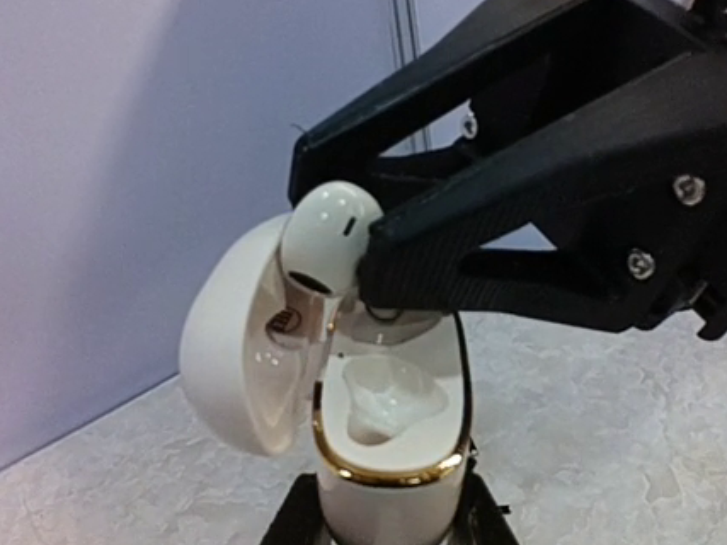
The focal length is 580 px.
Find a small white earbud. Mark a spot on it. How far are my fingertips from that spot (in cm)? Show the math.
Where the fingertips would meet: pixel (388, 502), depth ≈ 9.3 cm
Small white earbud: pixel (326, 239), depth ≈ 8.6 cm
Forward = object depth − fingertip depth = 8.6 − 9.3 = -0.7 cm
Right of the fingertips ≈ -0.9 cm
Down from the fingertips ≈ -4.7 cm
Total distance = √(forward² + right² + down²) = √((-0.7)² + (-0.9)² + (-4.7)²) = 4.8 cm
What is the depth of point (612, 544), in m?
0.341
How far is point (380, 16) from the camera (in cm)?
86.1
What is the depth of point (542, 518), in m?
0.378
